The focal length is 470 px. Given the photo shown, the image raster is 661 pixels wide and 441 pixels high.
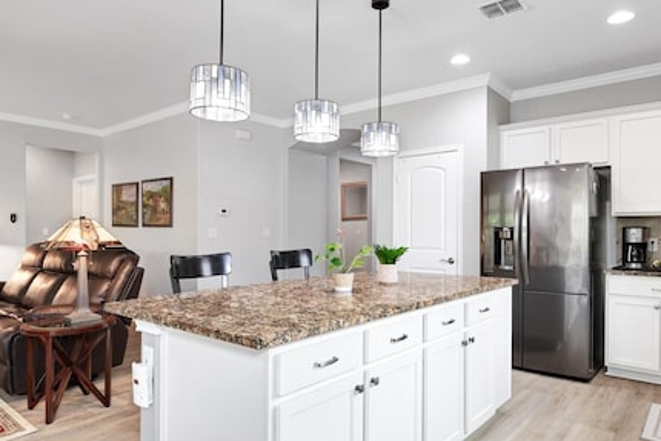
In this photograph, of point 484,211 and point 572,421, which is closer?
point 572,421

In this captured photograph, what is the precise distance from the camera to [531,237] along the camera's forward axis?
12.8ft

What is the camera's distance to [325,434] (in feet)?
5.27

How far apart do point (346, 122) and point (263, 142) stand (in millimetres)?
1122

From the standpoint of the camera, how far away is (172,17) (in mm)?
3258

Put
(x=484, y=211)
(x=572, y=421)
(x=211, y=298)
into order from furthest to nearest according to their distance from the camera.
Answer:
1. (x=484, y=211)
2. (x=572, y=421)
3. (x=211, y=298)

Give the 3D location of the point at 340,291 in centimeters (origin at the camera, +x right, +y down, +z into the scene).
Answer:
(5, 35, 233)

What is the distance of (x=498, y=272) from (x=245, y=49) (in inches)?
112

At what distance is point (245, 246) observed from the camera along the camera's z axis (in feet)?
18.7

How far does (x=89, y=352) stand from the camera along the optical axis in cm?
331

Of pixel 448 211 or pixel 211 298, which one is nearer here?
pixel 211 298

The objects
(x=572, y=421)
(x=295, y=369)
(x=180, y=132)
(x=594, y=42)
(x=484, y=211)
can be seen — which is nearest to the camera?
(x=295, y=369)

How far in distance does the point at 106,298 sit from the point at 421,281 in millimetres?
2649

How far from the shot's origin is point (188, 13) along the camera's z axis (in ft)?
10.5

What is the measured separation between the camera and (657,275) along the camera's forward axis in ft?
11.6

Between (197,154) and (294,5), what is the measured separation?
2586 mm

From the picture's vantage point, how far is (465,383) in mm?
2493

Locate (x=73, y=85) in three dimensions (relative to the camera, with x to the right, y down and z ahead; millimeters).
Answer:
(-2549, -1339, 4779)

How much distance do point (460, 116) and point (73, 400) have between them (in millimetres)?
3966

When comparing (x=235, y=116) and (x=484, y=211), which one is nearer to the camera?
(x=235, y=116)

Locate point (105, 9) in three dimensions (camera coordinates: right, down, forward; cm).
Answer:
(-147, -137, 315)

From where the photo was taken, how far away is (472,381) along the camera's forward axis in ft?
8.44

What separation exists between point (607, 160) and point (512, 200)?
0.85 metres
